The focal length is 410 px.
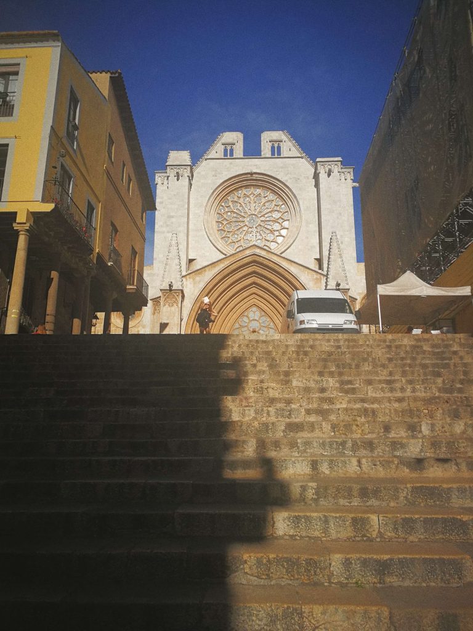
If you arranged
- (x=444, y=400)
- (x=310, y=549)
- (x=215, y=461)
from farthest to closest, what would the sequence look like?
(x=444, y=400)
(x=215, y=461)
(x=310, y=549)

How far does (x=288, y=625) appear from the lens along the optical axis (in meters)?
2.54

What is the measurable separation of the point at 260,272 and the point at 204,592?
63.3ft

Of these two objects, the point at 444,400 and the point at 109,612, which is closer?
the point at 109,612

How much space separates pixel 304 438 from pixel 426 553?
69.0 inches

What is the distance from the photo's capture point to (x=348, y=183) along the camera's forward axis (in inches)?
1006

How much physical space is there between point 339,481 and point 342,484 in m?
0.12

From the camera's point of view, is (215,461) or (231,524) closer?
(231,524)

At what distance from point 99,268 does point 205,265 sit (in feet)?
23.6

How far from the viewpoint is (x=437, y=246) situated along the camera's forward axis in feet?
46.4

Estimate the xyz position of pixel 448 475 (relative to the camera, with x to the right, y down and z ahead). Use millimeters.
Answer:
(2131, 1606, 4121)

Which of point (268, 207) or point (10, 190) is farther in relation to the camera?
point (268, 207)

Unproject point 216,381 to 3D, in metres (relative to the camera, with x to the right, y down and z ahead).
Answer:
(-0.31, 1.01, 6.33)

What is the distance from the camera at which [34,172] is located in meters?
11.8

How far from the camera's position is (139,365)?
7391 mm

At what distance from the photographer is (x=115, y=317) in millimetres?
27062

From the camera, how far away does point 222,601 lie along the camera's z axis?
2619 millimetres

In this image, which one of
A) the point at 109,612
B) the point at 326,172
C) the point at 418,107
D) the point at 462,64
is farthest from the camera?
the point at 326,172

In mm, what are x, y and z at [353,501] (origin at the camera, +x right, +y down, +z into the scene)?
(1038, 1648, 3629)

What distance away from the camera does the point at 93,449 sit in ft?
14.8

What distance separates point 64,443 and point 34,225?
8.84 m

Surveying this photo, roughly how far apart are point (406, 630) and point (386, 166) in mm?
19966

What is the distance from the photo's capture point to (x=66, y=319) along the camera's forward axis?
1559 centimetres
